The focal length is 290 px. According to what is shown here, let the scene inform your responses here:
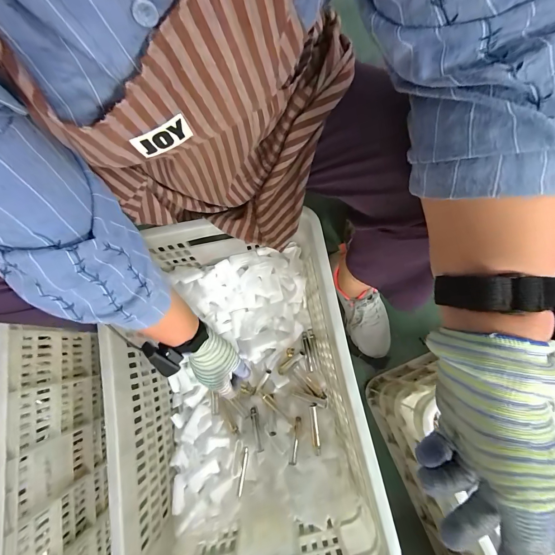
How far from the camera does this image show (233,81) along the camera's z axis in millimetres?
230

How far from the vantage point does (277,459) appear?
52.0cm

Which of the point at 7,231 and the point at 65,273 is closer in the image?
the point at 7,231

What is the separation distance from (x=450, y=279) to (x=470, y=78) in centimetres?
13.1

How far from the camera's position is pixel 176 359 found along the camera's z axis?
45.1 cm

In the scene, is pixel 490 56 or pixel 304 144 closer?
pixel 490 56

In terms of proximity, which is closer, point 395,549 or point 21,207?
point 21,207

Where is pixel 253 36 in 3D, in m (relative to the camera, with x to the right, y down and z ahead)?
(-0.017, -0.176, 0.208)

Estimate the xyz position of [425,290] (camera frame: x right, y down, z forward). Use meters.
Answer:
(0.209, 0.019, 0.404)

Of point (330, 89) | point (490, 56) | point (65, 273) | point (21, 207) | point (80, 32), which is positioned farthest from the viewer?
point (330, 89)

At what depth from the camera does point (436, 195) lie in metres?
0.215

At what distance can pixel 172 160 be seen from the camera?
333 mm

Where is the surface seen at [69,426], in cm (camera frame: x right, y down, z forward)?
(-36.1, 25.7, 49.4)

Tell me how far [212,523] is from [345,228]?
68.2 cm

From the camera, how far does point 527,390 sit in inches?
6.63

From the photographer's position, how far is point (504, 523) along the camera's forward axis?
0.184 meters

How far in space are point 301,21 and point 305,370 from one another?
0.513 metres

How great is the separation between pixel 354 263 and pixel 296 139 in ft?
0.751

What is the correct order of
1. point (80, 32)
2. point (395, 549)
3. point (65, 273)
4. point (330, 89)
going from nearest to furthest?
point (80, 32) → point (65, 273) → point (330, 89) → point (395, 549)

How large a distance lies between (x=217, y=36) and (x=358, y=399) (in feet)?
1.376

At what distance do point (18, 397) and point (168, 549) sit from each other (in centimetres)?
32.5

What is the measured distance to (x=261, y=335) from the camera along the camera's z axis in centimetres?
61.0

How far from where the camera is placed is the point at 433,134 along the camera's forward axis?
213mm
